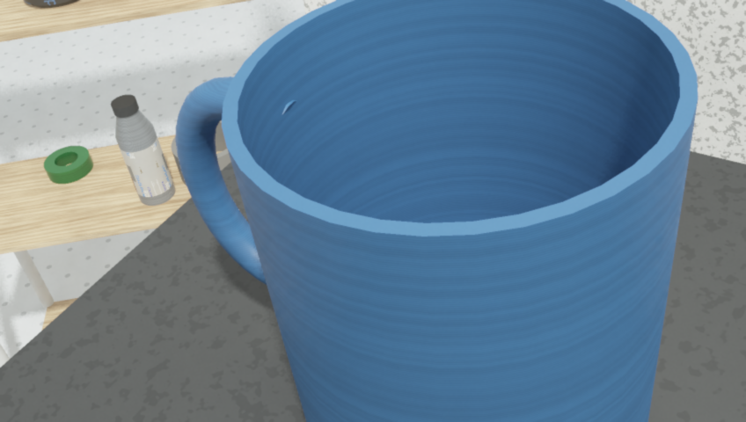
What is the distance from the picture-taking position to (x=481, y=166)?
0.227 metres

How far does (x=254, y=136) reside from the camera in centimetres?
17.5

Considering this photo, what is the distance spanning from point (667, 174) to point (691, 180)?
152 mm

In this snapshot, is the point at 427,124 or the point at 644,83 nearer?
the point at 644,83

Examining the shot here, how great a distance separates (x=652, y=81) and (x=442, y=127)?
62 mm

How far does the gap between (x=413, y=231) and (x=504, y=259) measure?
0.60 inches

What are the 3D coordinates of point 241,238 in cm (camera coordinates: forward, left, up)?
(23.1, 3.6, -0.8)

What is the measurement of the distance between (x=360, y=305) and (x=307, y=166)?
0.066m

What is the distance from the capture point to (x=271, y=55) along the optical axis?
0.180 meters

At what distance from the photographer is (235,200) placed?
302 mm

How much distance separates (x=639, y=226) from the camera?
140 millimetres

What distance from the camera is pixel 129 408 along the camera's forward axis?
9.31 inches

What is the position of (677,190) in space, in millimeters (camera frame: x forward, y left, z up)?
(149, -54, 4)

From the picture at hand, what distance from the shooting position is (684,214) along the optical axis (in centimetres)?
26.8

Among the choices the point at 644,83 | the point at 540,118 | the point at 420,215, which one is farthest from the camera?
the point at 420,215

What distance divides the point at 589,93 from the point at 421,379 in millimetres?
82

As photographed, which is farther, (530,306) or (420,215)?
(420,215)

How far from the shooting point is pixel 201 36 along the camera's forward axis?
2.016m

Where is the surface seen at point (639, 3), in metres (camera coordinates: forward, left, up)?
(0.269, -0.085, 0.066)

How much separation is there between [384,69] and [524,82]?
34 mm

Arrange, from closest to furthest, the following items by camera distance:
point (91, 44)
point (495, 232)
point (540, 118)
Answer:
1. point (495, 232)
2. point (540, 118)
3. point (91, 44)

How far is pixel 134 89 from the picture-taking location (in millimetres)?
1866

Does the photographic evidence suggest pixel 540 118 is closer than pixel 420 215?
Yes
